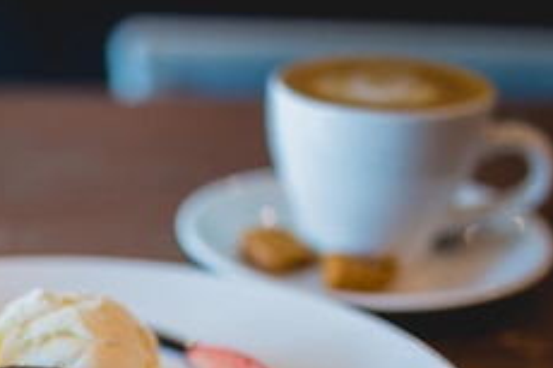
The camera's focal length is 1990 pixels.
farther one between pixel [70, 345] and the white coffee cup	white coffee cup
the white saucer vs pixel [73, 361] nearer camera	pixel [73, 361]
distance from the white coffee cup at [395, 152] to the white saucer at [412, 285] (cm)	5.2
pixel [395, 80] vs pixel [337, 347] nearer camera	pixel [337, 347]
